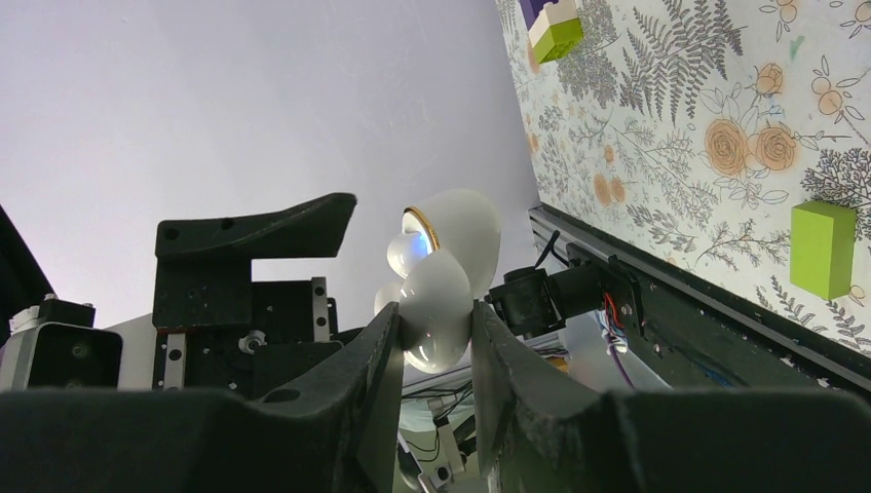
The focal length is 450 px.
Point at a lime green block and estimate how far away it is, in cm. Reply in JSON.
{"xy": [824, 221], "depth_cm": 23.0}
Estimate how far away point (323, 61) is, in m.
0.768
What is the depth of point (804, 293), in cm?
27.1
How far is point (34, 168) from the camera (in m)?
0.763
